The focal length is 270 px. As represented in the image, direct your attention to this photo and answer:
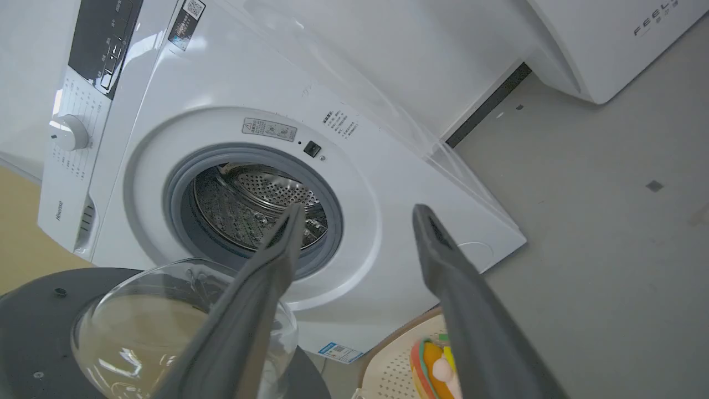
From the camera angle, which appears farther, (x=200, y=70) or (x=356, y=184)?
(x=356, y=184)

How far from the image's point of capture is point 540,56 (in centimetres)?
58.8

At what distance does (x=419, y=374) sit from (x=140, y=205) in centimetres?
61.2

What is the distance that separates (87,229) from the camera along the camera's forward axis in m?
0.55

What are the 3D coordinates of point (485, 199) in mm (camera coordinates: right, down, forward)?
(267, 6, 546)

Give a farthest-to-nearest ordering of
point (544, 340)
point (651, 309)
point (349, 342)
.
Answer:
point (349, 342)
point (544, 340)
point (651, 309)

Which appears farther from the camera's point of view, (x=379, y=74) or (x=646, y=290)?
(x=379, y=74)

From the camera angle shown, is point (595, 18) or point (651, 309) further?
point (595, 18)

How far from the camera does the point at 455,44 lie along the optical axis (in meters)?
0.79

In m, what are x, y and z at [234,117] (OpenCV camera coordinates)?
(-0.182, -0.121, 0.417)

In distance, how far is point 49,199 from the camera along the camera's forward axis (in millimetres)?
518

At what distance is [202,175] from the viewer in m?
0.54

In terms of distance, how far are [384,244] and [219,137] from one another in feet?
1.16

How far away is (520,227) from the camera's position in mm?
609

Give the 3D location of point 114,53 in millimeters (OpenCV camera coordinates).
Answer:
(-331, -199, 366)

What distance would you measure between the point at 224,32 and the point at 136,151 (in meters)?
0.26

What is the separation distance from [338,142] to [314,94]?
0.08 metres

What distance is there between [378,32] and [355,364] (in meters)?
0.98

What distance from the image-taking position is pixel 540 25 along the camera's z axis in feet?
1.67

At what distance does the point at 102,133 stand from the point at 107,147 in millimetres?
25

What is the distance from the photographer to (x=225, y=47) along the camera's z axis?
0.35 meters

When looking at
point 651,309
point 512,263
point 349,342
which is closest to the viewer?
point 651,309

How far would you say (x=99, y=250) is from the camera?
0.57m
